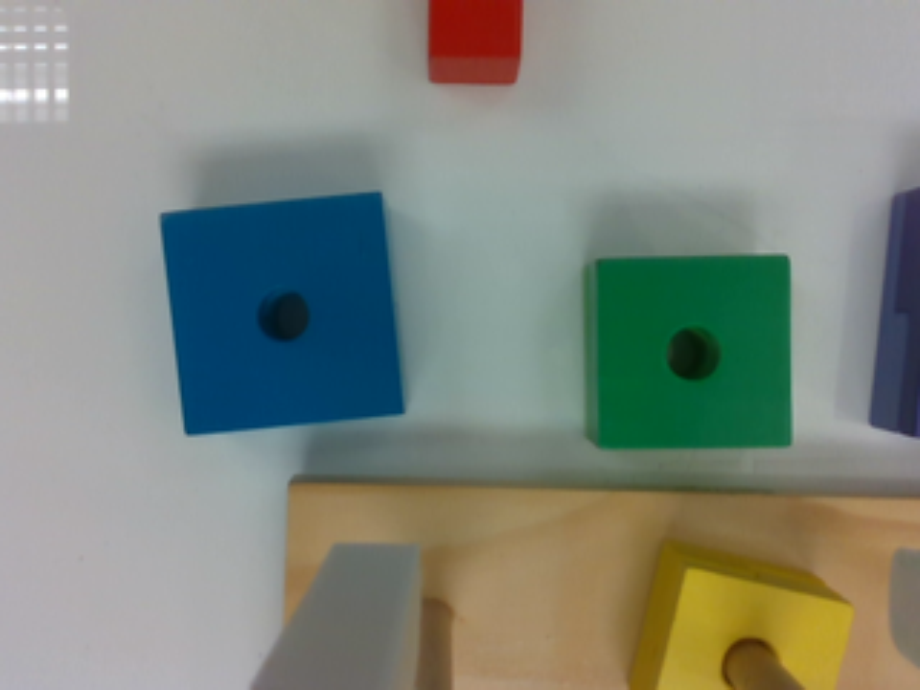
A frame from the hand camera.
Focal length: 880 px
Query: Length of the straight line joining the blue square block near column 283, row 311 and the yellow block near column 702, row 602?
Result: around 16.1 centimeters
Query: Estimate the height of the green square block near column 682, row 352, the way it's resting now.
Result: around 3.0 centimeters
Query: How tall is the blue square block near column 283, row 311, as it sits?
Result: around 2.9 centimeters
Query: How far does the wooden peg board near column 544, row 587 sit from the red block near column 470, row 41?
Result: around 17.5 centimeters
